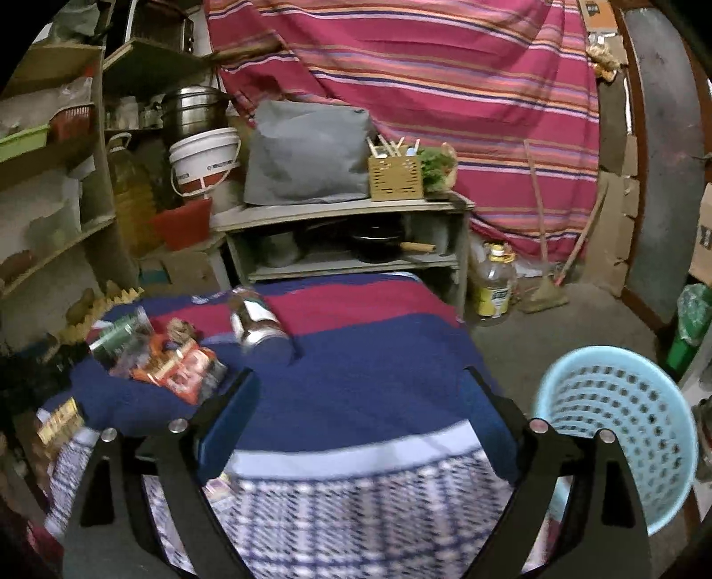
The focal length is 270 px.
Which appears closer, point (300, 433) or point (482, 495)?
point (482, 495)

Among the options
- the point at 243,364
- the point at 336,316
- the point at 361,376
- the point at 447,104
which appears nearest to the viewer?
the point at 361,376

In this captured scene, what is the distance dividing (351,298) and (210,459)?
0.35 meters

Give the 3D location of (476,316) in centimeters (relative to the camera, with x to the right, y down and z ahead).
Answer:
(52.6, 10.4, 112.6)

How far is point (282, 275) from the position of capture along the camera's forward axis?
88.9 cm

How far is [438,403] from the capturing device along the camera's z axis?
9.25 inches

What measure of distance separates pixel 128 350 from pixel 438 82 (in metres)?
1.28

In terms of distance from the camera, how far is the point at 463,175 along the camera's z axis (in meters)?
1.06

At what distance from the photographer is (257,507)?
0.16m

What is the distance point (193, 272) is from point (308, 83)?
83.2cm

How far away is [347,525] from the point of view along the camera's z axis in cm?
14.6

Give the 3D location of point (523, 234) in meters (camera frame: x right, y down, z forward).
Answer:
(0.818, -0.284, 1.148)

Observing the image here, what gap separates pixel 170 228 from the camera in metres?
0.70

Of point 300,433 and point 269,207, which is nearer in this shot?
point 300,433

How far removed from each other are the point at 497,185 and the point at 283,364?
1.21 metres

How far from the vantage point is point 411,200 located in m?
0.76

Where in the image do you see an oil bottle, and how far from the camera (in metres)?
[494,285], 1.017 metres

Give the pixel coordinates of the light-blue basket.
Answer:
(618,427)

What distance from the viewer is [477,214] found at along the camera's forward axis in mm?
1138

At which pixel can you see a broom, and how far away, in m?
(542, 267), 1.171 m
